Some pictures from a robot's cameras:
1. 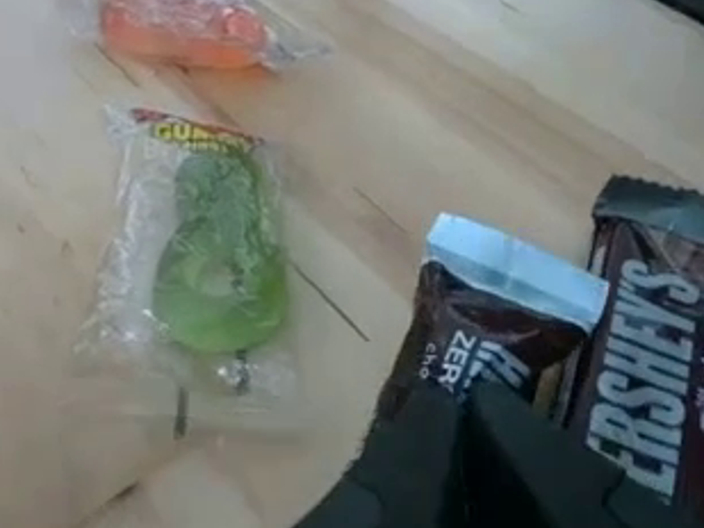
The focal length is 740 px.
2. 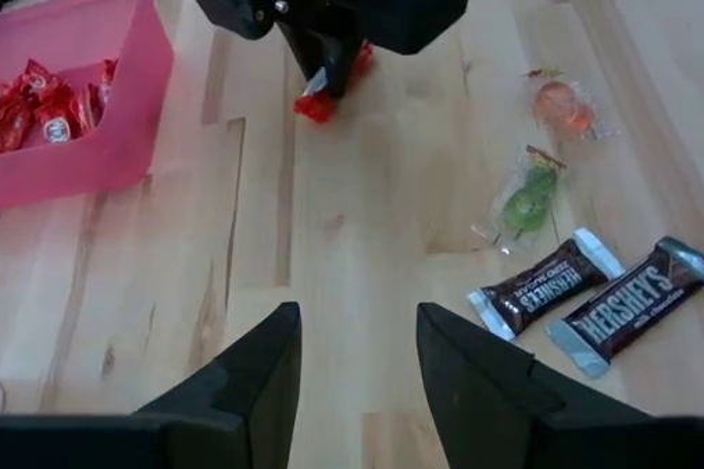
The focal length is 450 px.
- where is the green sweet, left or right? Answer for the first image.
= left
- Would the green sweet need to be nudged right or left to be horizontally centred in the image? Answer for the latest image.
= left
